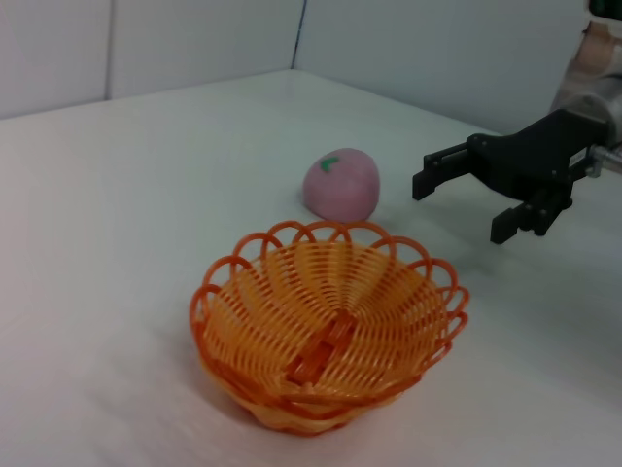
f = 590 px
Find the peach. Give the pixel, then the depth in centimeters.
column 340, row 184, 44.9 centimeters
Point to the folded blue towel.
I don't see the folded blue towel anywhere in the frame.
